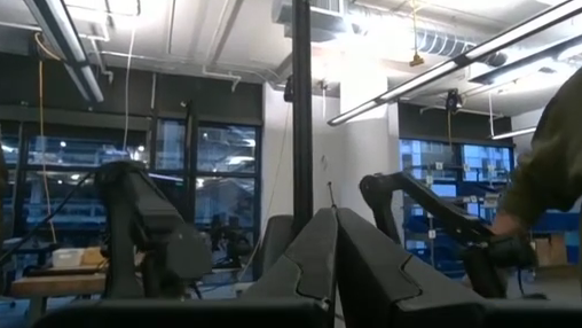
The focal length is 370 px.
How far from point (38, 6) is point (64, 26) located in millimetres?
288

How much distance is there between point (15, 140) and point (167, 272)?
455.3 centimetres

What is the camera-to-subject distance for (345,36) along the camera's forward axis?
3.109 meters

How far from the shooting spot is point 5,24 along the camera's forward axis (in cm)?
372.8

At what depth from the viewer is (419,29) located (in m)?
3.170

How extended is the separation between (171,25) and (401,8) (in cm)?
229.8

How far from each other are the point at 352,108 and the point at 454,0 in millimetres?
1709

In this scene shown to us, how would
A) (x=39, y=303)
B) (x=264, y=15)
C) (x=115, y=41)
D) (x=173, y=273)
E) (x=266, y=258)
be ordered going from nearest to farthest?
(x=173, y=273) → (x=39, y=303) → (x=266, y=258) → (x=264, y=15) → (x=115, y=41)

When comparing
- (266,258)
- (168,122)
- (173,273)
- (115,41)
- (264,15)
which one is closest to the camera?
(173,273)

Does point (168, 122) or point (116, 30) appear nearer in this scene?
point (116, 30)

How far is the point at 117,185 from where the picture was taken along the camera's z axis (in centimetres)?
71.1

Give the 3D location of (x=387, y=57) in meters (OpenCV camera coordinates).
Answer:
(1.040, -1.137, 3.934)

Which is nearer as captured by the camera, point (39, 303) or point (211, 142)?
point (39, 303)

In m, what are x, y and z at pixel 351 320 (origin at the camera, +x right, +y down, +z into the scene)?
(0.014, 0.036, 0.084)

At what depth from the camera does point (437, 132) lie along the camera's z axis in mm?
5159

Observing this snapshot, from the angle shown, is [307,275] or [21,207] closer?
[307,275]

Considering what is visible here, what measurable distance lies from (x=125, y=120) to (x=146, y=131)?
0.843 ft

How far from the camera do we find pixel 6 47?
13.452 feet

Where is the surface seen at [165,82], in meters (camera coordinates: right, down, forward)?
(-1.597, -1.044, 4.783)

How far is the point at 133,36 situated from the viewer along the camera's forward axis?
4014 millimetres

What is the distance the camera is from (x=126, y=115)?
4.472m

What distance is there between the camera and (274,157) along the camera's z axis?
4765mm

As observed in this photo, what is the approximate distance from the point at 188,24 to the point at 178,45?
438 mm
